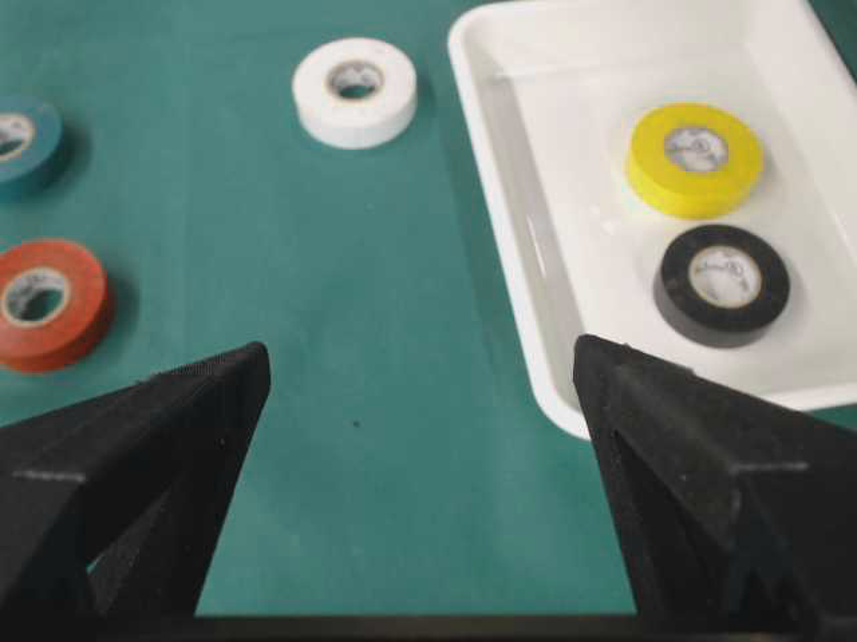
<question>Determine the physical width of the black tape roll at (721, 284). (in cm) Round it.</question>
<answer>roughly 6 centimeters</answer>
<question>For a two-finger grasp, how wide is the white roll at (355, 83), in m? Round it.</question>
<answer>roughly 0.07 meters</answer>
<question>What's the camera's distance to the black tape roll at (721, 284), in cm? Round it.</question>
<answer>roughly 45 centimeters</answer>
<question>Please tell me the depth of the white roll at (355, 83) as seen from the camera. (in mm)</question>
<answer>roughly 546 millimeters</answer>
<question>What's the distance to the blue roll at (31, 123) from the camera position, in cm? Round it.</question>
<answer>roughly 52 centimeters</answer>
